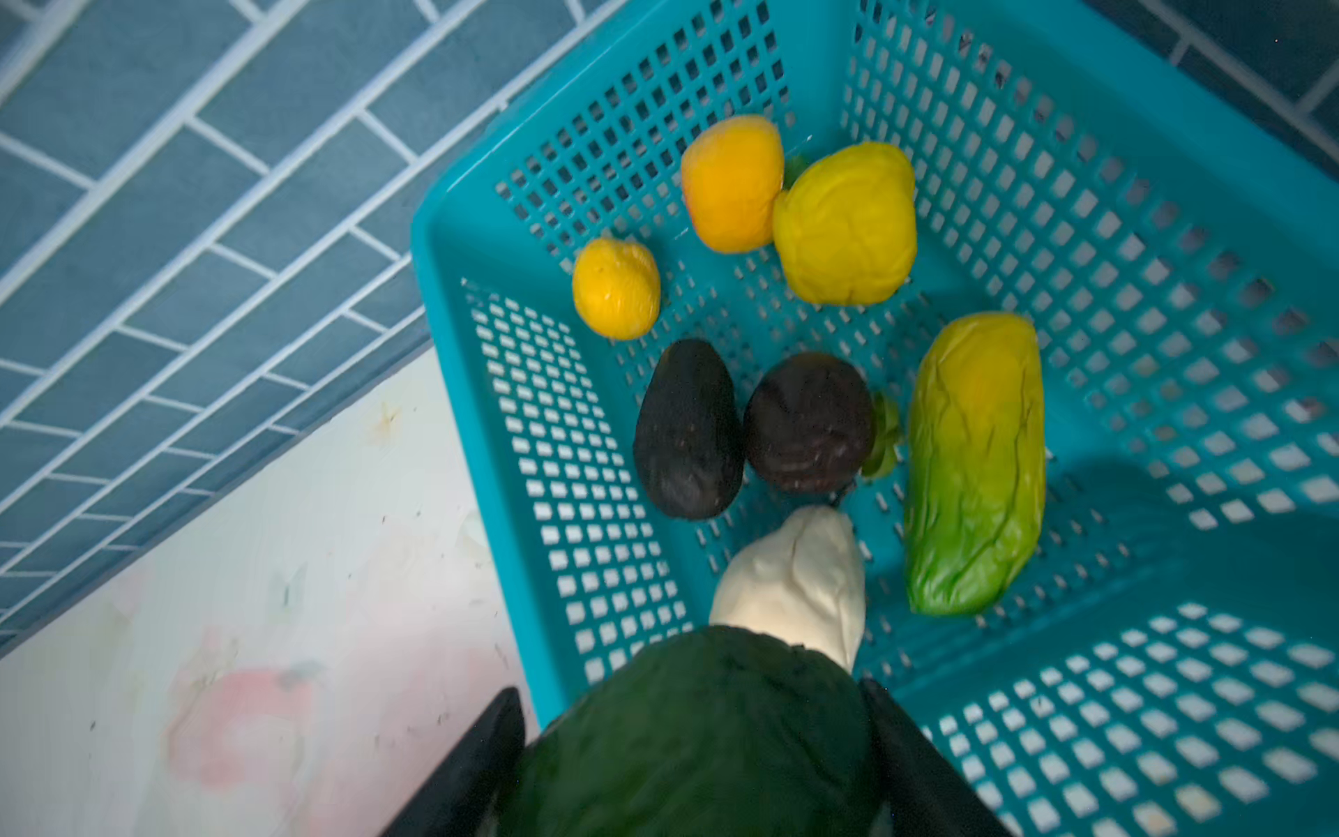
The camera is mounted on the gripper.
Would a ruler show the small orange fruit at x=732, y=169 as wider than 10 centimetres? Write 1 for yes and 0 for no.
0
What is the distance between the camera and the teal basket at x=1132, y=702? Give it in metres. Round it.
0.15 metres.
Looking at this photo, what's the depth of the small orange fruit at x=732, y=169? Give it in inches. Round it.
10 inches.
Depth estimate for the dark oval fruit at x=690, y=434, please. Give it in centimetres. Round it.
22 centimetres.
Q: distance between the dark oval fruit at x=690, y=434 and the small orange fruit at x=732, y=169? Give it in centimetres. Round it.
13 centimetres.
